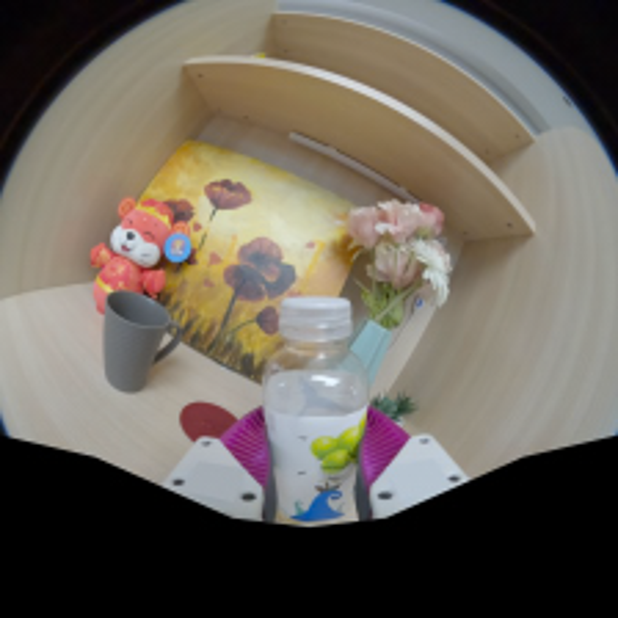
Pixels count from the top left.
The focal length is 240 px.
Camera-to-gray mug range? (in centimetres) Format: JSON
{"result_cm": 25.6}
